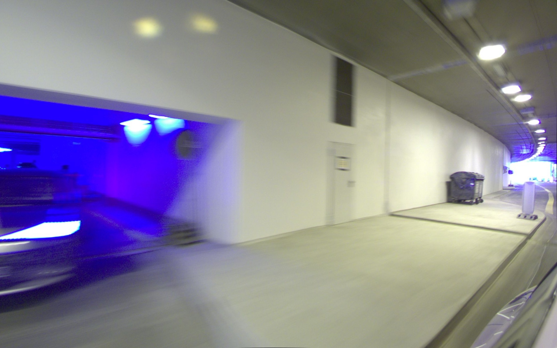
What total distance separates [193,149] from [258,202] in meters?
1.64

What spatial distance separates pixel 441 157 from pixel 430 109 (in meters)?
2.34

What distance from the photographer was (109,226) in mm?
7714

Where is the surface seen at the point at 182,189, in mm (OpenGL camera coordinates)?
(-2156, -417, -6760)

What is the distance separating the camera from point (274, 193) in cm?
594

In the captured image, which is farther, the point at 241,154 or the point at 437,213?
the point at 437,213

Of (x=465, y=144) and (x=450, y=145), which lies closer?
(x=450, y=145)

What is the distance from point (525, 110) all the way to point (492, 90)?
4154 millimetres

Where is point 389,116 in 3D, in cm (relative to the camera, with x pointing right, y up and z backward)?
(372, 170, -932)

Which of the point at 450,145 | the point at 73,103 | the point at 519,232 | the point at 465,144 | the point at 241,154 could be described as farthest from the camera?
the point at 465,144

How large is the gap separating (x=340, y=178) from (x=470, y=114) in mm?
11741

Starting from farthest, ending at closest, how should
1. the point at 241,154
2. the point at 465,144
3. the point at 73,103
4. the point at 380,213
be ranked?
the point at 465,144 > the point at 380,213 > the point at 241,154 > the point at 73,103

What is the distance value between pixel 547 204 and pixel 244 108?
56.1 feet

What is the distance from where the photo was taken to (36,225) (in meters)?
3.42

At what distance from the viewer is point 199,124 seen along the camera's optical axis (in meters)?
6.24

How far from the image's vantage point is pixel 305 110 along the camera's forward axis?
6.54m

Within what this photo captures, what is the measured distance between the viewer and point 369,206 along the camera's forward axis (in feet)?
27.9

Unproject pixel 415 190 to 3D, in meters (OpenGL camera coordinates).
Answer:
(5.29, -0.73, -10.84)

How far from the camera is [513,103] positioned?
11770 millimetres

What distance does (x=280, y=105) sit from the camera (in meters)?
6.03

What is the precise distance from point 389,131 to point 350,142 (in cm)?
238

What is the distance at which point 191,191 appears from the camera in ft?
21.3
